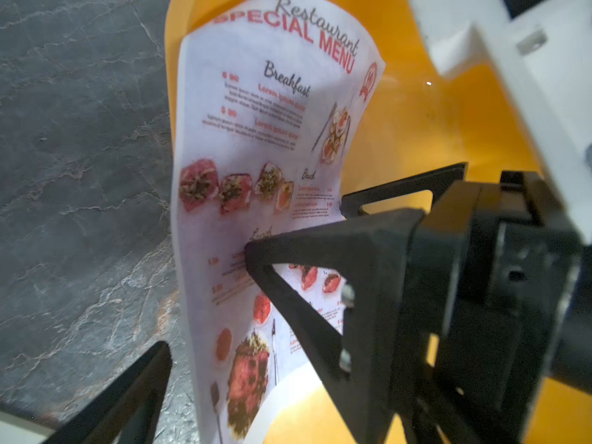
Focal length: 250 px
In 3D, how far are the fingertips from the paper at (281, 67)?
Roughly 11.4 centimetres.

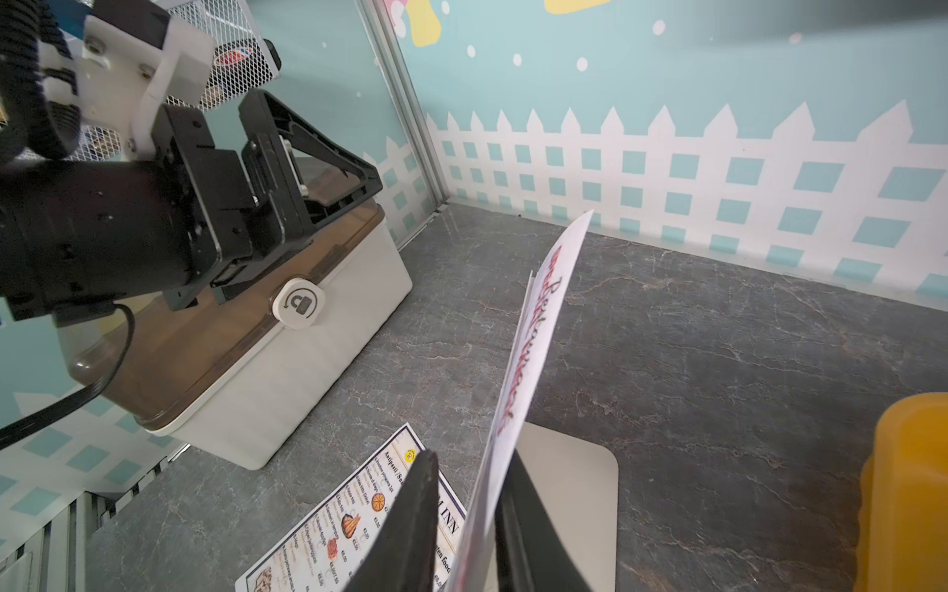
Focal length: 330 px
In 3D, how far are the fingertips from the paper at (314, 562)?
Roughly 32.6 centimetres.

